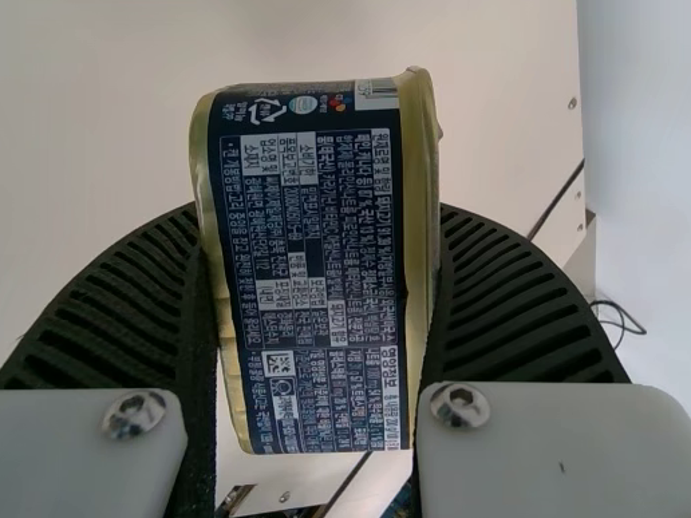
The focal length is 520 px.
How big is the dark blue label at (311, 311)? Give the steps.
Physical size ~ 8.6 cm
Endpoints: (302, 85), (317, 451)
Size in the image = sqrt((317 - 302)**2 + (451 - 85)**2) = 366 px
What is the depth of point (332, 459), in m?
0.647
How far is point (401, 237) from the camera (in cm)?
10.8
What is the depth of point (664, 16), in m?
0.521
